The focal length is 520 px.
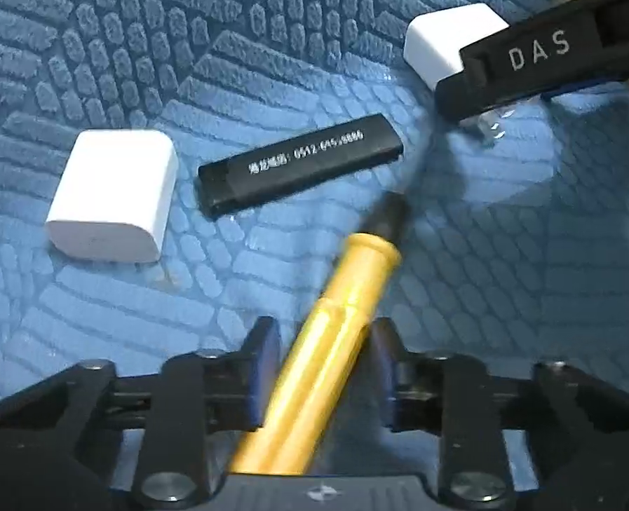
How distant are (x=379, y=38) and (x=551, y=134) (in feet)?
0.305

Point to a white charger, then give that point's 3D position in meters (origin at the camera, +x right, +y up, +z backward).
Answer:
(113, 200), at (-0.070, 0.018, -0.174)

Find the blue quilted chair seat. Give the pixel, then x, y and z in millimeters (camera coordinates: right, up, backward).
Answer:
[571,329], at (94, -29, -176)

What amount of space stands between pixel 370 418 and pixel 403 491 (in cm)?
10.2

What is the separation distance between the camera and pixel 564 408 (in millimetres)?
79

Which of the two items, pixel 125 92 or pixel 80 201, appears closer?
pixel 80 201

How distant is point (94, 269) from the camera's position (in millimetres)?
188

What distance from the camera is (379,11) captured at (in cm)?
21.8

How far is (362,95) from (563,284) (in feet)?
0.401

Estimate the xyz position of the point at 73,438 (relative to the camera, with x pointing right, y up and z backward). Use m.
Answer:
(-0.036, -0.028, -0.070)

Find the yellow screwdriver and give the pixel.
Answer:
[326,336]

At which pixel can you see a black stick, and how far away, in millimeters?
[301,173], 204 millimeters

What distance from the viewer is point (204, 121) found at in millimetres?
218

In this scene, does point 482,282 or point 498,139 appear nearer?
point 482,282

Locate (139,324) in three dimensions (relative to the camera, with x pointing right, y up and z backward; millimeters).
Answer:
(-61, -25, -178)

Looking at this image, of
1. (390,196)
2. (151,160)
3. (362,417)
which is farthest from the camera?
(390,196)

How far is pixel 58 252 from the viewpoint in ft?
0.624

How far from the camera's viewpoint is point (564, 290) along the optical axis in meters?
0.185

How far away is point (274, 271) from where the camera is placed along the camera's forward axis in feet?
0.624

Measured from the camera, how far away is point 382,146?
0.694ft

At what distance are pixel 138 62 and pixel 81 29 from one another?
2.9 cm
